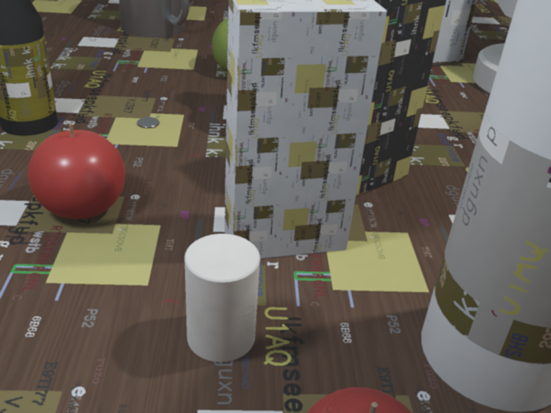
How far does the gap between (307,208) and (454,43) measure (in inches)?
17.94

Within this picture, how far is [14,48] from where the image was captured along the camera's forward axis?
50.7 cm

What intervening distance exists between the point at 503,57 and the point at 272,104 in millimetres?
139

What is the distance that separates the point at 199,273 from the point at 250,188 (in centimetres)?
9.3

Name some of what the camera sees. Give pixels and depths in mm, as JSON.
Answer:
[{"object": "cylinder", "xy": [221, 296], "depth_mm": 316}, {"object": "box", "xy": [297, 120], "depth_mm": 368}, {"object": "coin", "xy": [148, 122], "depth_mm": 586}]

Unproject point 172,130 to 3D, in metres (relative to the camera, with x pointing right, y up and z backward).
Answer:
(-0.101, 0.075, -0.581)

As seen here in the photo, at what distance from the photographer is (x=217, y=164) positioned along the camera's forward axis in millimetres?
532

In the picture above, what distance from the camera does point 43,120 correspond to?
554 mm

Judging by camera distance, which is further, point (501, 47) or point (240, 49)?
point (501, 47)

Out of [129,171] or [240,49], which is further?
[129,171]

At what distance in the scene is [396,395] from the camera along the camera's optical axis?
0.335 metres

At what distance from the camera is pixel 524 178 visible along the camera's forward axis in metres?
0.262

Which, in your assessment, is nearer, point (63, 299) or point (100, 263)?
point (63, 299)

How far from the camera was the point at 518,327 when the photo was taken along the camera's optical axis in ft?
0.977

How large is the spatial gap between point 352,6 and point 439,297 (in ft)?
0.574

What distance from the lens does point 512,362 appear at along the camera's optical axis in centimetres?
31.1

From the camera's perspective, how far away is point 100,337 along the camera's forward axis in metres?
0.356

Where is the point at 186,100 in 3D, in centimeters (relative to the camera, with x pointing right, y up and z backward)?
(-9.6, 11.4, -63.9)
